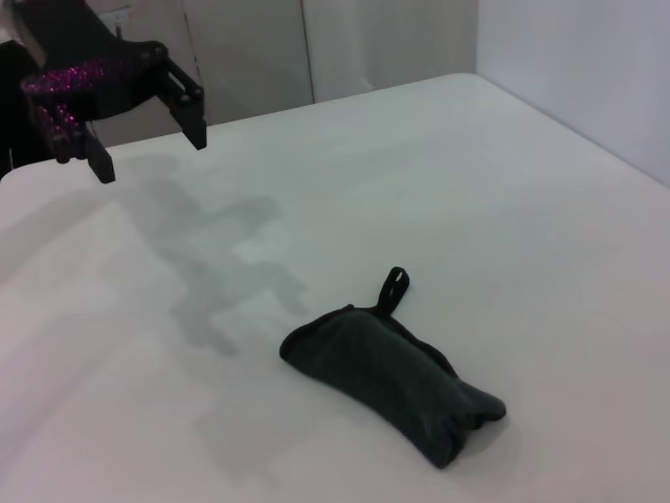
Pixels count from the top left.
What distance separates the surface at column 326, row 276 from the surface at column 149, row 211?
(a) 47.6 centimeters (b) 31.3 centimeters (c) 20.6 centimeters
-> (c)
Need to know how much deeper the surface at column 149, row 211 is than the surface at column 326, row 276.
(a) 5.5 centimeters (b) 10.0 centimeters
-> (b)
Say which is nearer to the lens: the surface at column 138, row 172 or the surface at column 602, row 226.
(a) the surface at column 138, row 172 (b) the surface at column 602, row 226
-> (b)
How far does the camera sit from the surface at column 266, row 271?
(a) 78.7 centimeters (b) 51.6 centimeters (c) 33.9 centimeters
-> (b)
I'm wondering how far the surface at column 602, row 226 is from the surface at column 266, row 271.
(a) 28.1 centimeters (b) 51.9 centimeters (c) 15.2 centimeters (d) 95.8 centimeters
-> (a)
